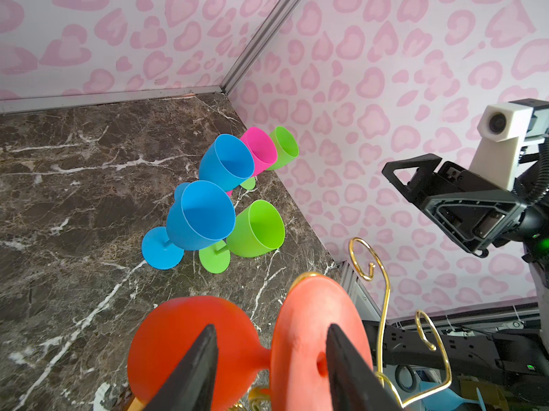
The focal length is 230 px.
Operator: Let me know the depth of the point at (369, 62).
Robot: 23.9in
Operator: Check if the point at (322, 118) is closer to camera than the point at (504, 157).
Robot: Nope
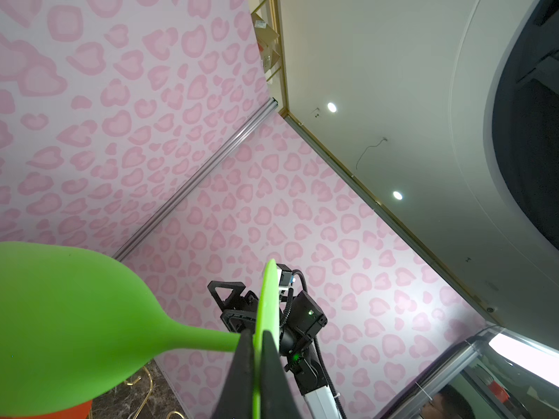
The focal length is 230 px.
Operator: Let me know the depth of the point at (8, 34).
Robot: 11.9in
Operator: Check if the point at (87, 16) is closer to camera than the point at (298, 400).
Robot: Yep
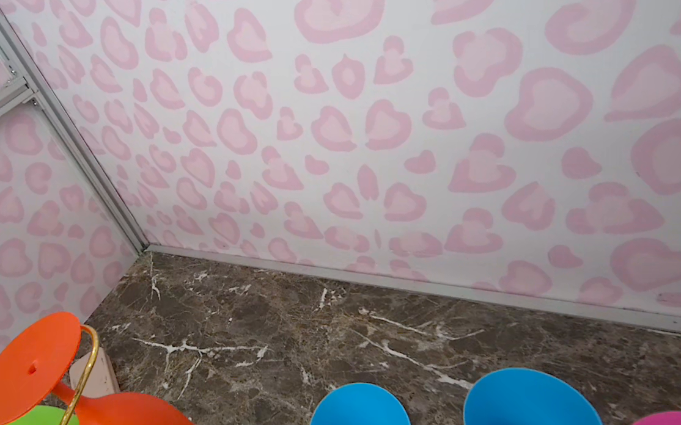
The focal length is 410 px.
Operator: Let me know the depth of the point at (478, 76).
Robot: 18.7in
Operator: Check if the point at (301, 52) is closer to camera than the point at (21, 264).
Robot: Yep
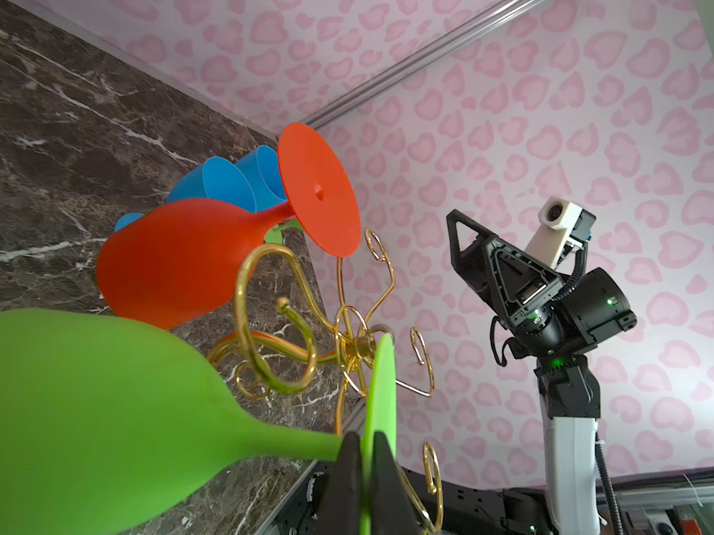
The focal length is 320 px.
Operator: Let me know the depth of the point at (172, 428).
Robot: 4.3in
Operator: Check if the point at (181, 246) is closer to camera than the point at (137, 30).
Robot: Yep
